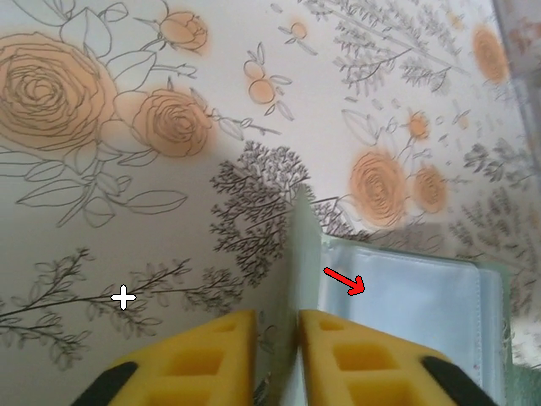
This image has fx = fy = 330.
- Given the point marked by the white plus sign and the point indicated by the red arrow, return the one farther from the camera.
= point indicated by the red arrow
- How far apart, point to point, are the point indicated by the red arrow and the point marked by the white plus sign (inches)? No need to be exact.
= 4
